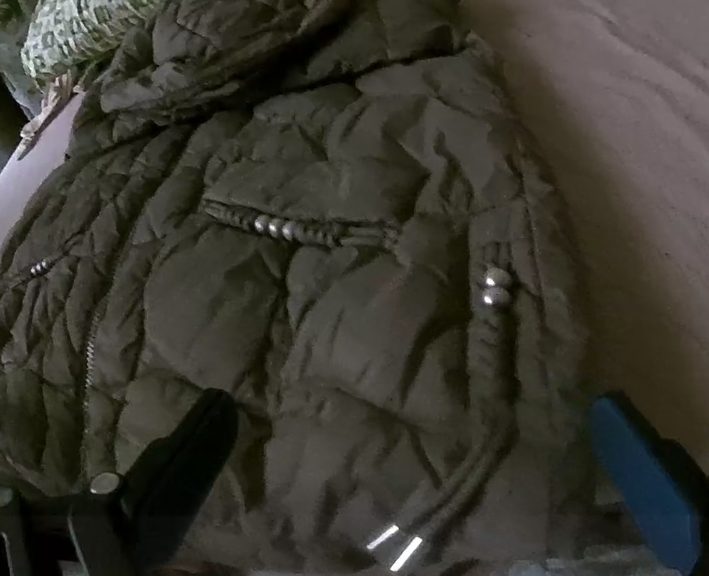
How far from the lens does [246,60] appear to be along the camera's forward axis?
0.311 m

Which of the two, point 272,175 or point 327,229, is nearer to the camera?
point 327,229

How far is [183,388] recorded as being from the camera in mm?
199

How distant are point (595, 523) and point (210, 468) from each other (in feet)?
0.376

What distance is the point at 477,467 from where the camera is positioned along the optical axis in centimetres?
13.0

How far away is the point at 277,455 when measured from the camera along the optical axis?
6.65 inches

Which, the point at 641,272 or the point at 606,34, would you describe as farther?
the point at 606,34

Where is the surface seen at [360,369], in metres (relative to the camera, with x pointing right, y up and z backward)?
(0.002, -0.032, -0.169)

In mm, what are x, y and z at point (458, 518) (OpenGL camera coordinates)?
(32, -78, -127)

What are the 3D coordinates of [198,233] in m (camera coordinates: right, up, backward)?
(-0.097, 0.032, -0.251)

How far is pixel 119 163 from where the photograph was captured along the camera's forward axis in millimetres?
368

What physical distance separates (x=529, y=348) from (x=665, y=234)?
13.1 centimetres

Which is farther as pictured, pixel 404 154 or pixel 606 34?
pixel 606 34

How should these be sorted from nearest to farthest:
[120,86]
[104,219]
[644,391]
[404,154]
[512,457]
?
[512,457], [644,391], [404,154], [104,219], [120,86]

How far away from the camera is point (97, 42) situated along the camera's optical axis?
0.632 metres

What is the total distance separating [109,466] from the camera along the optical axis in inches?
7.55

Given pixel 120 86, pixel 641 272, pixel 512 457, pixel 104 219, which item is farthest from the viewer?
pixel 120 86

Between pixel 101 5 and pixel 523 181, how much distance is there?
0.815 m

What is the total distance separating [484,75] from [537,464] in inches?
9.52

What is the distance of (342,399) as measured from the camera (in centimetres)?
17.0

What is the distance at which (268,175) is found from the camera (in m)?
0.258

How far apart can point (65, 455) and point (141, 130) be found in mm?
303

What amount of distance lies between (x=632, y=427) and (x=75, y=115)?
0.542 m
